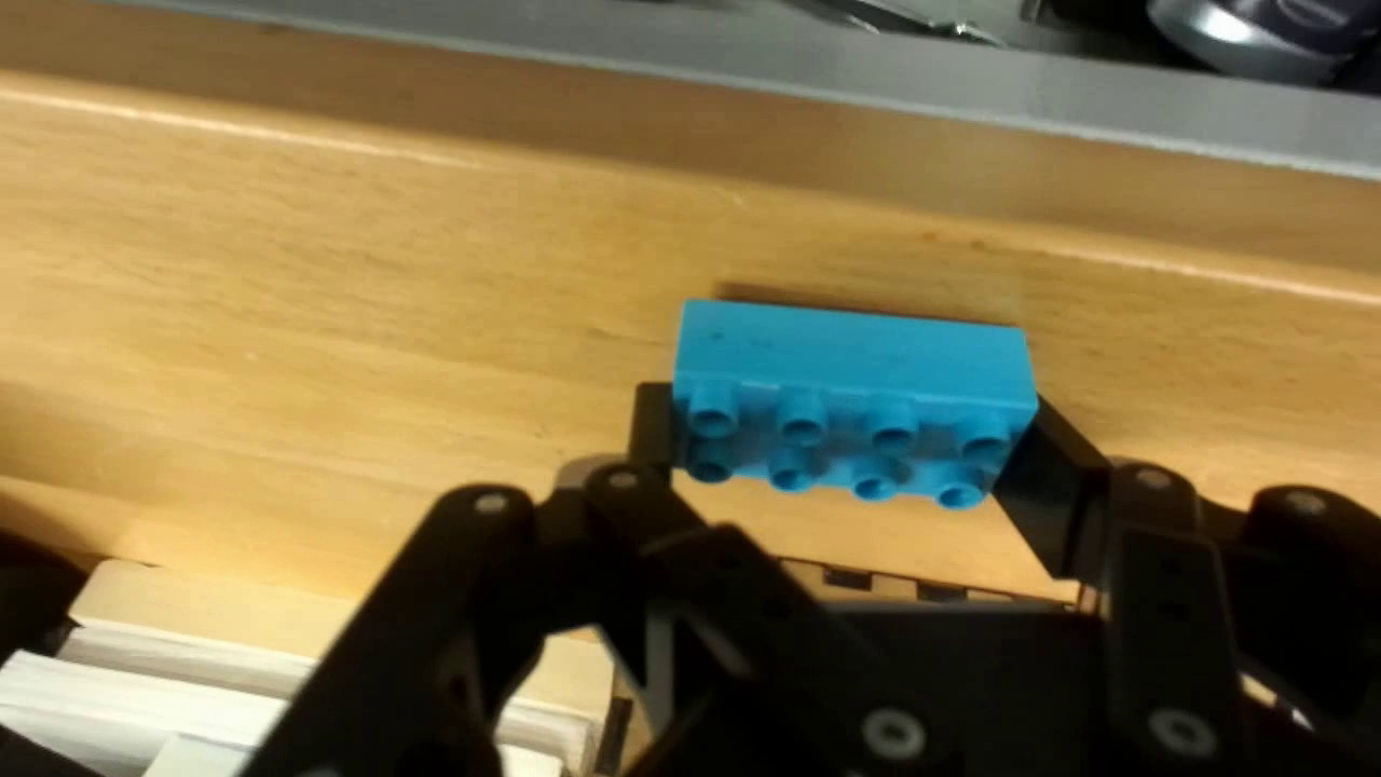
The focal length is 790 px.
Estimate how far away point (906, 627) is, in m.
0.09
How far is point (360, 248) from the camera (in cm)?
16.8
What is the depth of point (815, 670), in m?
0.07
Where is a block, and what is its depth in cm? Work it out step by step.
Position in the image: (875, 406)
Opposite edges: (674, 388), (1029, 422)
Span in the image = √((1029 − 674)² + (422 − 388)²) = 357 px
Real span ≈ 6.3 cm
Distance = focal length × real span ÷ span in the image = 790 × 6.3 ÷ 357 = 13.9 cm
